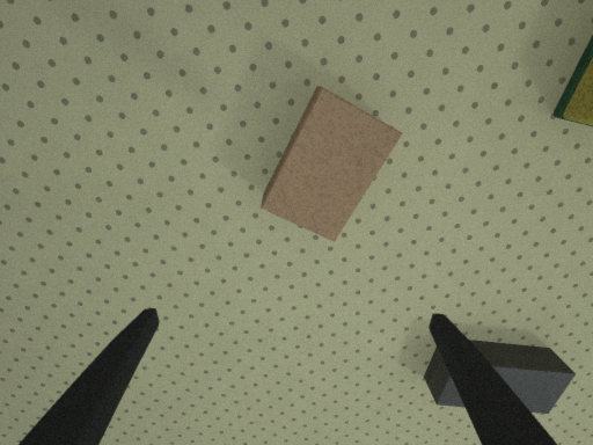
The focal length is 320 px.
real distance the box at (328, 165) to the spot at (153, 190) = 4.1 inches
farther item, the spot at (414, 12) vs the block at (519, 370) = the block at (519, 370)
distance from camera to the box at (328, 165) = 6.2 inches
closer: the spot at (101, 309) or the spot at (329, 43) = the spot at (329, 43)
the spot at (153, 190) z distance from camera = 7.3 inches
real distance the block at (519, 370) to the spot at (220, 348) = 8.3 inches
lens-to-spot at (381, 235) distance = 8.0 inches
